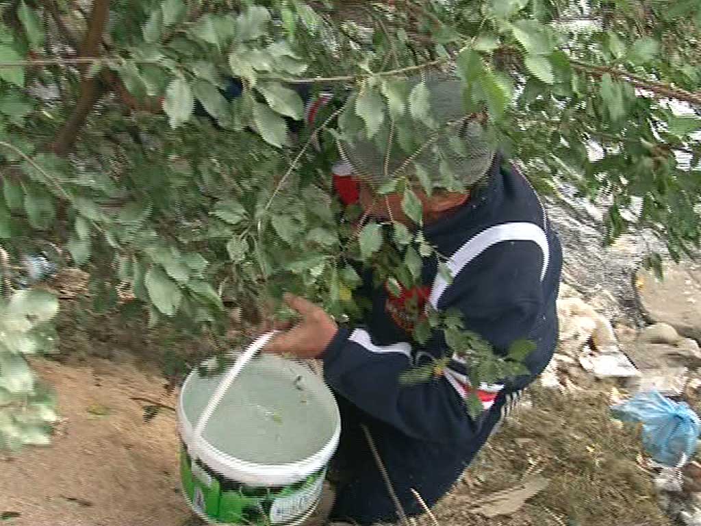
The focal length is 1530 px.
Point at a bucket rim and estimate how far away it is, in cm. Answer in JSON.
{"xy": [253, 468], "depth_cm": 244.3}
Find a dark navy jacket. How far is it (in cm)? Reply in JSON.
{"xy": [478, 289], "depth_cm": 253.2}
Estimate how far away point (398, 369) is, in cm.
258.8
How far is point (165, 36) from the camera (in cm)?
196.6
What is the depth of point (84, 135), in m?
2.383
